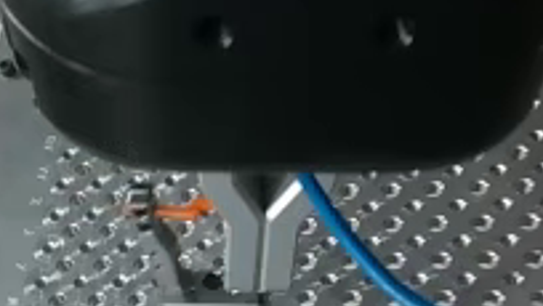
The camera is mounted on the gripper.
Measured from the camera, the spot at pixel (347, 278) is 37 centimetres away.
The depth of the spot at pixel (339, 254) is 38 centimetres.
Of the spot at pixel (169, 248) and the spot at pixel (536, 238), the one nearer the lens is the spot at pixel (169, 248).
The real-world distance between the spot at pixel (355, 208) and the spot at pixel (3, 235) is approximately 18 centimetres.
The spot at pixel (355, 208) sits 39 centimetres from the camera.
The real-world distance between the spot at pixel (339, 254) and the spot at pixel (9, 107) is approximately 21 centimetres.
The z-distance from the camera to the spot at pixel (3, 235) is 41 centimetres.
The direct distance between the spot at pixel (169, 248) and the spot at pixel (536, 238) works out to 21 centimetres.
